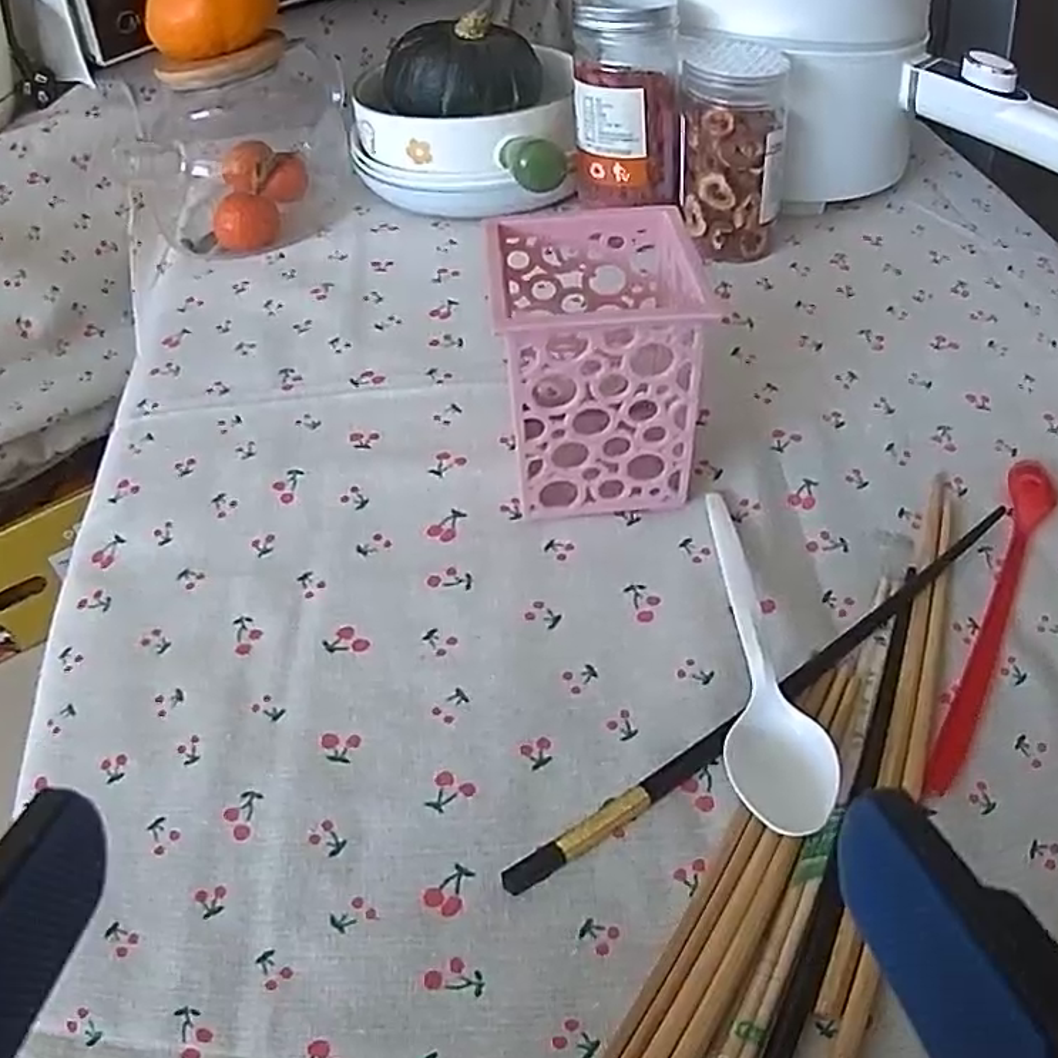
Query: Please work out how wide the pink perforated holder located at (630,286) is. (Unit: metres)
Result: About 0.068 metres across.
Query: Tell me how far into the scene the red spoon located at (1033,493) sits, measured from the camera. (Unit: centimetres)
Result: 32.5 centimetres or so.
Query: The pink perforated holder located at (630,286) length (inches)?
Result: 4.7 inches.
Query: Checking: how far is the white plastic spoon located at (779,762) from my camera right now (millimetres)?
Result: It's about 258 millimetres away.
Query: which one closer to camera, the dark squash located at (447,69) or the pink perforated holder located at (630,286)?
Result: It looks like the pink perforated holder is nearer.
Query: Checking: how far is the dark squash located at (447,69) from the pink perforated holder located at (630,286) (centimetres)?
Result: That's roughly 23.5 centimetres.
